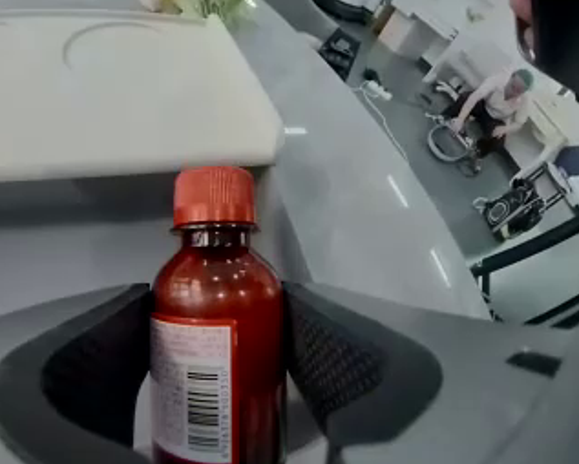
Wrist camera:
Input: distance from camera to the surface at column 389, row 11 in feet? Tell me briefly.
Output: It's about 9.7 feet away.
Input: Checking: how far is the surface at column 457, row 234 from my camera right now in feet? Tell me briefly.
Output: About 5.9 feet.
Input: what is distance of the surface at column 351, row 181 to the camera
Give it in feet. Tell me briefly.
Output: Approximately 0.9 feet.
Input: Determine whether the surface at column 329, row 35 is located at a distance greater than 1.9 feet from the camera. (Y/N)
Output: Y
Input: How far off is the surface at column 470, row 126 from whoever took this picture in feet? Tell me briefly.
Output: It's about 8.3 feet away.
Input: Distance from camera: which is greater, the surface at column 326, row 24 or the surface at column 384, row 63? Tell me briefly.
Output: The surface at column 384, row 63 is farther.
